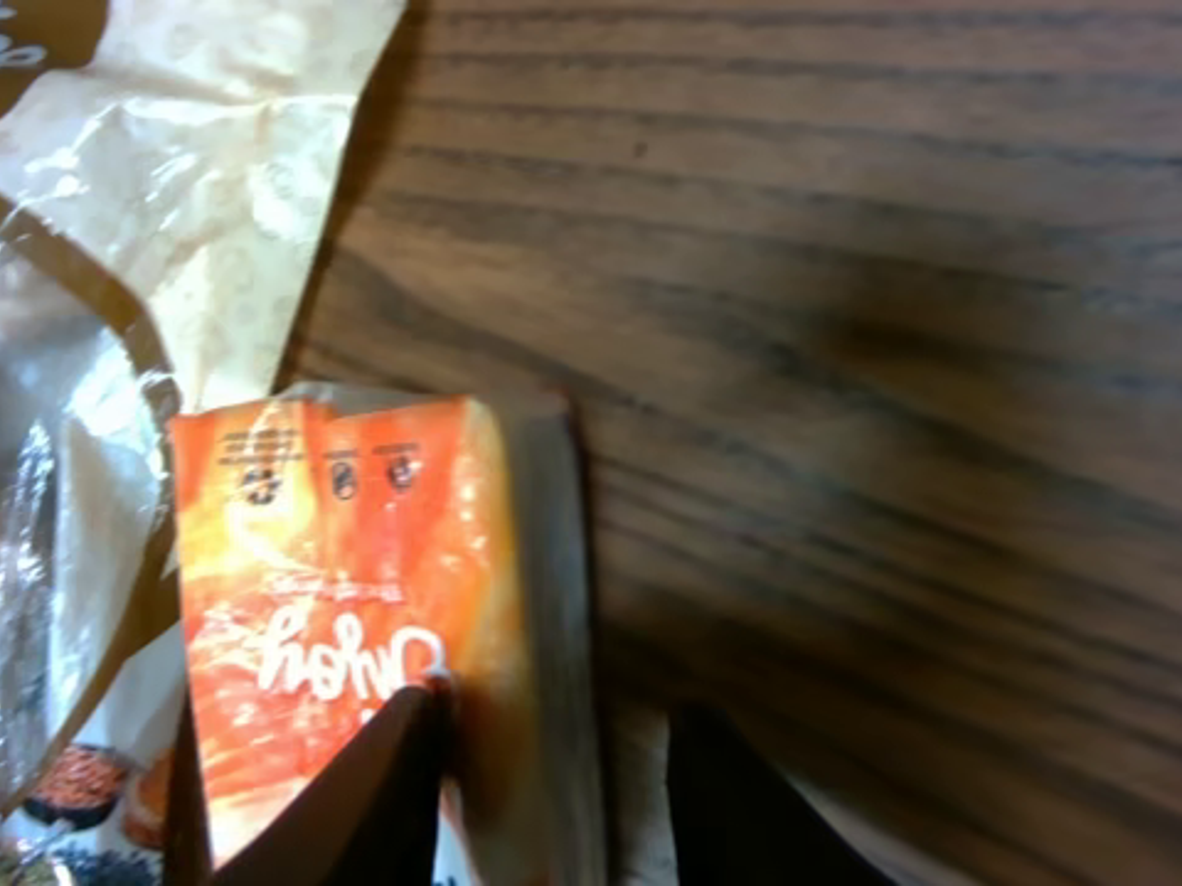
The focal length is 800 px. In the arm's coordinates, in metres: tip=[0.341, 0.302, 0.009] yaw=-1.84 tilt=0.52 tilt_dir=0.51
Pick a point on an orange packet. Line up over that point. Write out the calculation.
Orange packet: at (385, 564)
Going straight down, the gripper lands at: (560, 732)
Error right in the picture ~ -0.021 m
Error up in the picture ~ 0.019 m
Picture right, in the arm's axes = (cos(yaw), sin(yaw)) = (cos(-1.84), sin(-1.84)) = (-0.266, -0.964)
Picture up, in the arm's axes = (-sin(yaw), cos(yaw)) = (0.964, -0.266)
Move = error right * picture right + error up * picture up = -0.021 * (-0.266, -0.964) + 0.019 * (0.964, -0.266) = (0.024, 0.015) m
Goal = tip + move = (0.341, 0.302) + (0.024, 0.015) = (0.365, 0.317) m
Distance to move = sqrt(0.024**2 + 0.015**2) = 0.028 m
Lined up already (within 0.02 m)? 0.028 >= 0.02, so no
